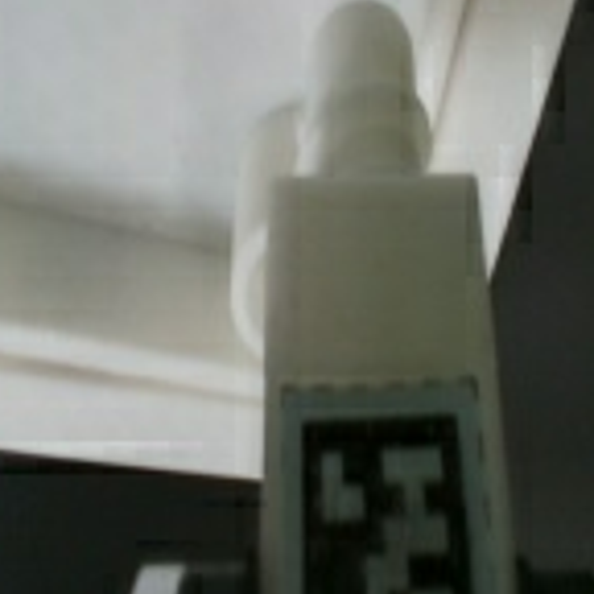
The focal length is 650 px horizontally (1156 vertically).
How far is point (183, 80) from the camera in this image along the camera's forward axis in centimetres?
17.4

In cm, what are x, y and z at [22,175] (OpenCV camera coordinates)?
(-7.5, -1.9, 18.6)

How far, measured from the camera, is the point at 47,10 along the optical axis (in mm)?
165

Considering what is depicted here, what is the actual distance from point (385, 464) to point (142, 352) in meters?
0.12

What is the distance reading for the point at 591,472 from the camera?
253 millimetres

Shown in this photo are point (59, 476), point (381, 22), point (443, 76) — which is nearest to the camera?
point (381, 22)

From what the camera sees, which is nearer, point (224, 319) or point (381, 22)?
point (381, 22)

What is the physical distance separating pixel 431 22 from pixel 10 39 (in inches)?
4.12

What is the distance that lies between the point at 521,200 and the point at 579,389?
6.2 centimetres

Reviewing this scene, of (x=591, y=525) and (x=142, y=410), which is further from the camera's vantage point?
(x=591, y=525)

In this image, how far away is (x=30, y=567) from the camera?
0.27 metres

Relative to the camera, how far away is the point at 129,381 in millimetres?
183

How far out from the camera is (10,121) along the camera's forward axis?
0.18 meters

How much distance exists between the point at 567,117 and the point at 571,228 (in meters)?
0.03

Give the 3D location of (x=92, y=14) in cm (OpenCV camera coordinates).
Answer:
(-5.1, -4.0, 16.5)

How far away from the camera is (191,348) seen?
181 millimetres

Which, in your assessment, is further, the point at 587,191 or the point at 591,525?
the point at 591,525

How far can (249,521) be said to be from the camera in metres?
0.26

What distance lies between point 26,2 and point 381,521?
0.427 ft

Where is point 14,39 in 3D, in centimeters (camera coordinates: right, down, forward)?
(-7.0, -3.6, 16.8)

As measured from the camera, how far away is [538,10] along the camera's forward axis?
0.13 metres

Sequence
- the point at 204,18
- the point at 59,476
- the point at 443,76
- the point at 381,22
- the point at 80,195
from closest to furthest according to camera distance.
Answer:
1. the point at 381,22
2. the point at 443,76
3. the point at 204,18
4. the point at 80,195
5. the point at 59,476
